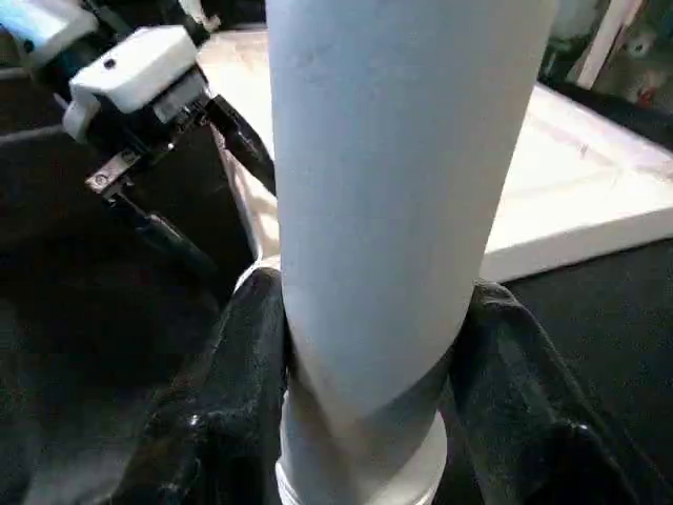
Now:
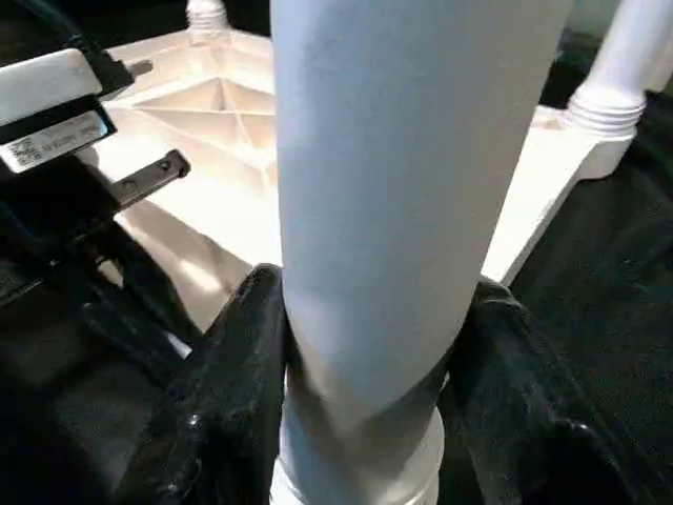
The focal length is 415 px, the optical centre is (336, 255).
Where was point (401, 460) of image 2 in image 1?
on the gripper
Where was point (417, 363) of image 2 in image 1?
on the gripper
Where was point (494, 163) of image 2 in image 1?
on the gripper
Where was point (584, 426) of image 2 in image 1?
on the gripper
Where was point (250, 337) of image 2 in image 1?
on the gripper
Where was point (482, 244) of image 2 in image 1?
on the gripper
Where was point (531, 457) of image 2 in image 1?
on the gripper
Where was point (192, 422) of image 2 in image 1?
on the gripper
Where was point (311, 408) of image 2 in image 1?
on the gripper
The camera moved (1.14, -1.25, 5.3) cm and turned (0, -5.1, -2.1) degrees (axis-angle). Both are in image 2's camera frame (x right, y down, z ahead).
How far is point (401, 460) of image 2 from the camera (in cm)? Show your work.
In image 1: it moves with the camera, so can't triangulate
Depth by eye ≈ 8.5 cm
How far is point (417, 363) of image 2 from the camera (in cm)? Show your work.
In image 1: it moves with the camera, so can't triangulate
Depth by eye ≈ 7.0 cm
